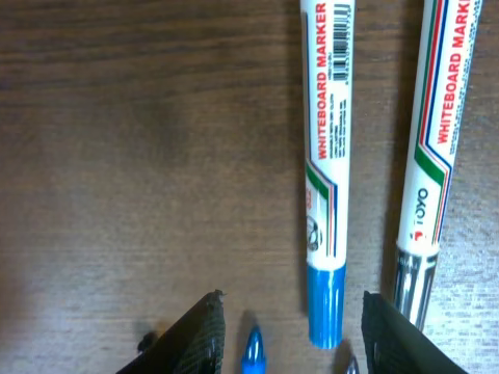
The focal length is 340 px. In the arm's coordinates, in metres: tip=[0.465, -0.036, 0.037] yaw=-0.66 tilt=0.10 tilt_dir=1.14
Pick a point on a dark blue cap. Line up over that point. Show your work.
Dark blue cap: pixel (324, 281)
Spot straight below the gripper: (298, 236)
Gap right in the image ≈ 0.011 m
Gap up in the image ≈ -0.012 m
Image right, in the arm's axes = (cos(yaw), sin(yaw)) = (cos(-0.66), sin(-0.66)) = (0.790, -0.613)
Image up, in the arm's axes = (-sin(yaw), cos(yaw)) = (0.613, 0.790)
Move = gap right × image right + gap up × image up = 0.011 × (0.790, -0.613) + (-0.012) × (0.613, 0.790) = (0.001, -0.016) m
Goal = tip + move = (0.465, -0.036) + (0.001, -0.016) = (0.466, -0.052) m
Distance to move = √(0.001² + (-0.016)²) = 0.016 m
Lined up already (within 0.02 m)? 0.016 < 0.02, so yes
